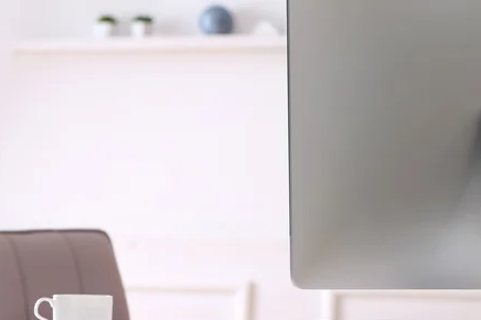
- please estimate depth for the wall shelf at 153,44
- Looks like 348.5 centimetres.
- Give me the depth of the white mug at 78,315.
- I'd say 180.6 centimetres.
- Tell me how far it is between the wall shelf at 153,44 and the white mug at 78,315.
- Roughly 178.0 centimetres in a straight line.
